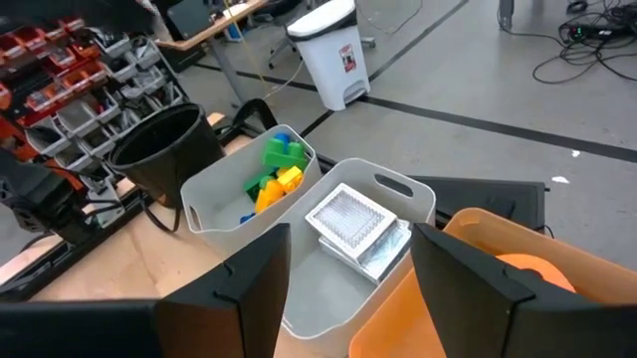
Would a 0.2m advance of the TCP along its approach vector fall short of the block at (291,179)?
yes
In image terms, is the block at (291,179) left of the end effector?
yes
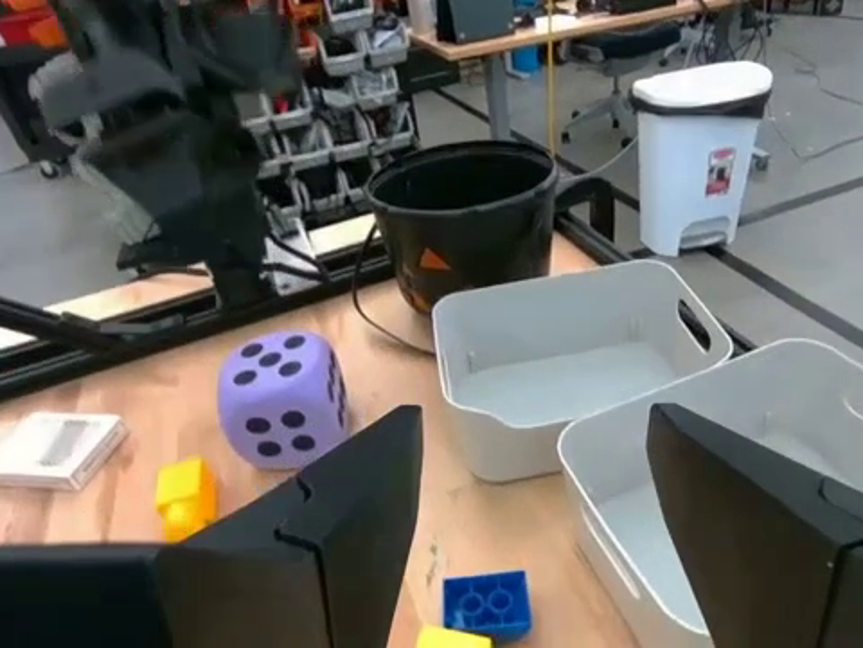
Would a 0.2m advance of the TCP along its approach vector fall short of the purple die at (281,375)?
yes
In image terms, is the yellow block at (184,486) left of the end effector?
yes
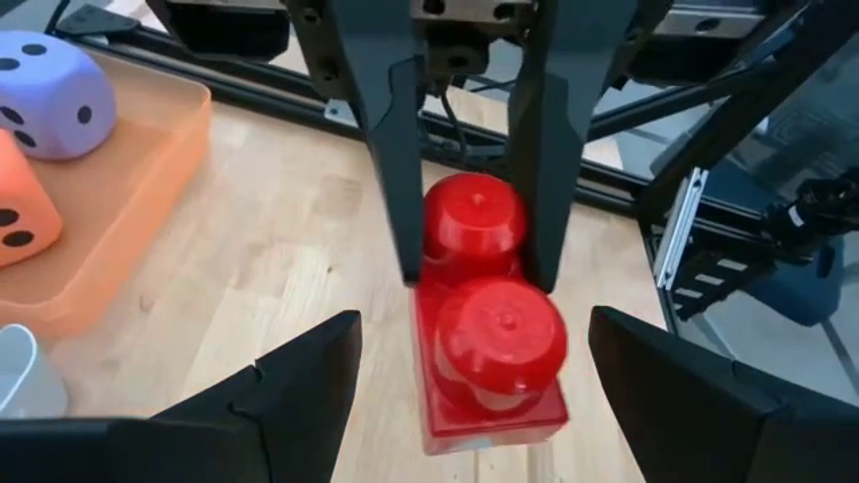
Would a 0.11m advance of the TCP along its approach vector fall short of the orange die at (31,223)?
yes
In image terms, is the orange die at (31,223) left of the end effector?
yes
